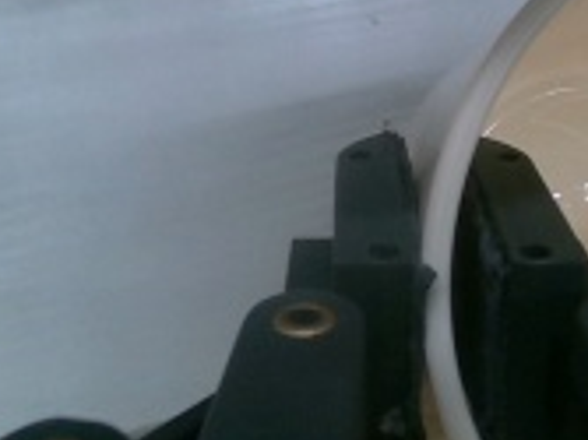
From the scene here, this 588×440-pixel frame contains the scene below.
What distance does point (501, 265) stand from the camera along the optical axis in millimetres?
78

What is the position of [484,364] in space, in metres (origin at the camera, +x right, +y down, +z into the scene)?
(0.020, 0.015, 0.082)

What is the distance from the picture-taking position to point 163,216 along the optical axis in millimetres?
186

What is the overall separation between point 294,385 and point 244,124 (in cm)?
14.2

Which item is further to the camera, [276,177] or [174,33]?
[174,33]

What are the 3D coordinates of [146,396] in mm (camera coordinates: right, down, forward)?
(-30, 36, 163)

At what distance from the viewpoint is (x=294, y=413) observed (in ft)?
0.204

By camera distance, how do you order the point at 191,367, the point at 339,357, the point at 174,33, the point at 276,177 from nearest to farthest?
the point at 339,357
the point at 191,367
the point at 276,177
the point at 174,33

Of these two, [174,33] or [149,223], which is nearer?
[149,223]

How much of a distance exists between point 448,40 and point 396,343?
0.511 feet

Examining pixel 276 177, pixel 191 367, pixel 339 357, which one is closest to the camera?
pixel 339 357

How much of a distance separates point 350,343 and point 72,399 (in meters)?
0.109

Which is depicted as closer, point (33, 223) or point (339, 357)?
point (339, 357)

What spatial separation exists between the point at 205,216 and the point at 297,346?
119 mm

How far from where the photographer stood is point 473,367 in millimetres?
85

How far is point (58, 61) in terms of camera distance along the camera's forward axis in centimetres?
21.2

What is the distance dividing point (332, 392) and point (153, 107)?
5.97 inches

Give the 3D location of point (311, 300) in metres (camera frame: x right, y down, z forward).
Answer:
(0.002, 0.008, 0.077)

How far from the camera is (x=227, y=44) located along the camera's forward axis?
21.6 cm

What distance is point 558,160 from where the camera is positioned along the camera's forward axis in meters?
0.171

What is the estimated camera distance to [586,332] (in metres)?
0.070

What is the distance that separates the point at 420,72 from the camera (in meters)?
0.211
